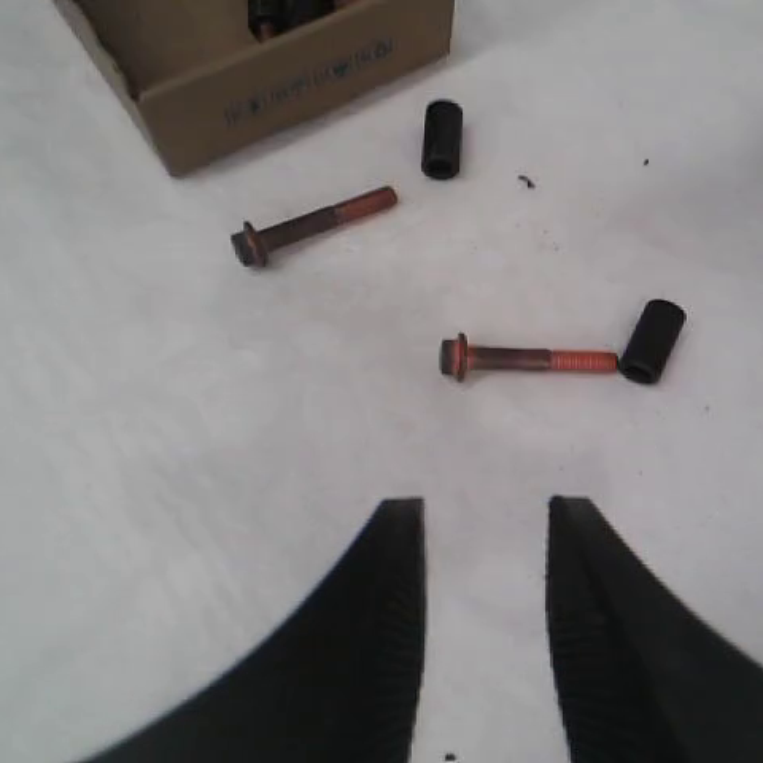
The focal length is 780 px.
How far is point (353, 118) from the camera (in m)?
0.37
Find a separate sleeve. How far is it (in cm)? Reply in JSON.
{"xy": [441, 140], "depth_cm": 35.0}
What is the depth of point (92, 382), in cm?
30.6
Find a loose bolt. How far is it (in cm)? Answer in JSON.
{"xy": [533, 358], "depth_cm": 31.6}
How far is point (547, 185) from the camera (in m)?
0.36
